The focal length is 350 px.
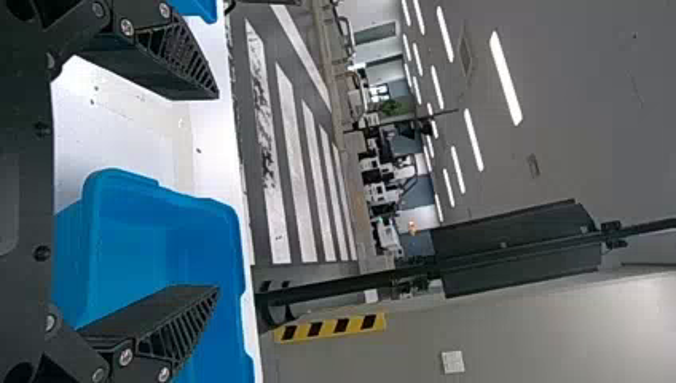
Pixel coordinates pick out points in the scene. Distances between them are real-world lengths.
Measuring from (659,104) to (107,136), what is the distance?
2.95 meters

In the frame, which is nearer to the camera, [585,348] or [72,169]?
[72,169]

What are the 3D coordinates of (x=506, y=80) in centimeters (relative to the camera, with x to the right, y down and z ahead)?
(208.6, -140.2, 441.2)

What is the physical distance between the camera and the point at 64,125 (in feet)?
1.14

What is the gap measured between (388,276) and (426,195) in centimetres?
589.3

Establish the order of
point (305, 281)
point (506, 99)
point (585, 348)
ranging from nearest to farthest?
point (585, 348) < point (305, 281) < point (506, 99)

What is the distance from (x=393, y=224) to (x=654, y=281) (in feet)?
17.68

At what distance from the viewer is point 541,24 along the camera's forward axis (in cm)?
340.7

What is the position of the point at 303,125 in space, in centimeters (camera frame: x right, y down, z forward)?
(-52.6, -85.6, 459.3)

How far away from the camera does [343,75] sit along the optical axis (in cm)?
699.3

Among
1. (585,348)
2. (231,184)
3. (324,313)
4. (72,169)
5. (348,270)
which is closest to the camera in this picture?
(72,169)

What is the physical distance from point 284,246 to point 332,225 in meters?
2.11

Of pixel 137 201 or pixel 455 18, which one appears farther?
pixel 455 18

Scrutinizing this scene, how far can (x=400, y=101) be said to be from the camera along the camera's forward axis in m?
6.93

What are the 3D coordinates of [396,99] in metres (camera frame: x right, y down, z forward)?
(1.060, -1.812, 6.955)

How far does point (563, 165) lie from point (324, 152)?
10.953 feet

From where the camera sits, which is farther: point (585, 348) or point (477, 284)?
point (585, 348)

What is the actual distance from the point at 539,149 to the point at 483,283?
2.99 metres

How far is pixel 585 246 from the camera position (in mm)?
1514

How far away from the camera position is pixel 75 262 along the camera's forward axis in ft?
0.87

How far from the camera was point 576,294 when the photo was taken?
2.11 meters

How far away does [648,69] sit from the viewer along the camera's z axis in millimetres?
2229

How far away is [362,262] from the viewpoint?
7059 mm
